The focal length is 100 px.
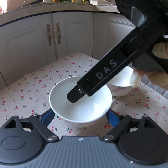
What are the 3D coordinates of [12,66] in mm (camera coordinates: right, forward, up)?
(-394, 423, 100)

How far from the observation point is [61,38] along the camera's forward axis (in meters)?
0.571

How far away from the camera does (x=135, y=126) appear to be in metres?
0.086

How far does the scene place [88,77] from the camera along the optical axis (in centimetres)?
8.6

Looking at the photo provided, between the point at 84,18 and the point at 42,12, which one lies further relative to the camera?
the point at 84,18

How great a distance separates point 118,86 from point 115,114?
0.326 ft

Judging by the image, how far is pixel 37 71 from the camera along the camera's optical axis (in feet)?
1.135

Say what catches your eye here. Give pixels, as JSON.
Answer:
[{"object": "plain white bowl", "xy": [80, 101]}]

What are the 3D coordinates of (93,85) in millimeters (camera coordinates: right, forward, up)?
(9, 88, -1)

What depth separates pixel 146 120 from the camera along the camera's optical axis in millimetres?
80

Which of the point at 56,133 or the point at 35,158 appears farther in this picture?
the point at 56,133

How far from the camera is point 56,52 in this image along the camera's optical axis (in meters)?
0.600

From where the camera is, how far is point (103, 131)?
0.177 metres

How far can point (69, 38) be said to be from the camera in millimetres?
617

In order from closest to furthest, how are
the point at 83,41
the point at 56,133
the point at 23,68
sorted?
1. the point at 56,133
2. the point at 23,68
3. the point at 83,41

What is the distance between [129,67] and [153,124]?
0.218m

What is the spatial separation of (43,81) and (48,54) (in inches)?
13.35
